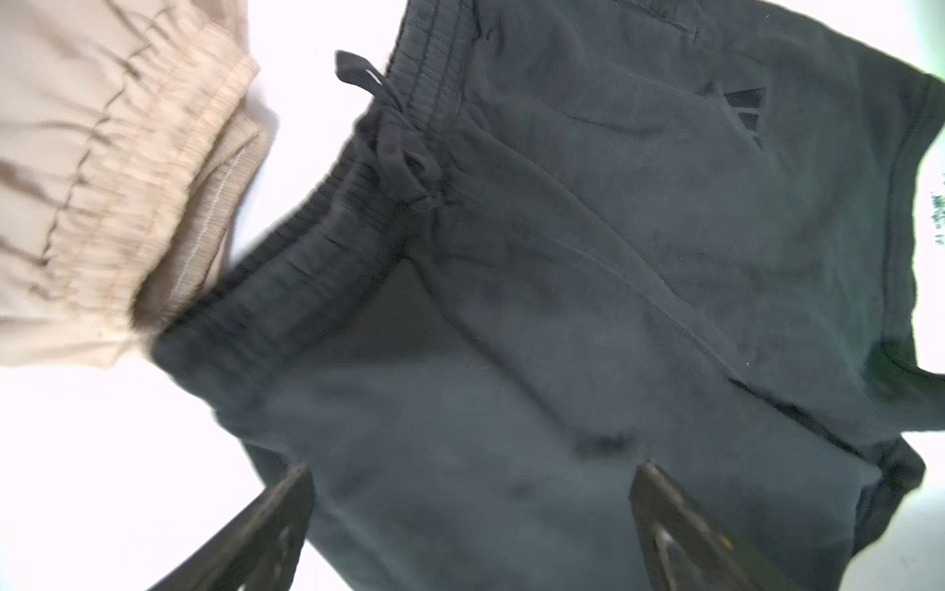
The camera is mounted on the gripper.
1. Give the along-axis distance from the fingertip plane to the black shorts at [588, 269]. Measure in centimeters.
13.1 cm.
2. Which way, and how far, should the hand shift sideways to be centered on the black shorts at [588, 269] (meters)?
0.077 m to the right.
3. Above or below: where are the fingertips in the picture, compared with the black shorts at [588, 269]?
Below.
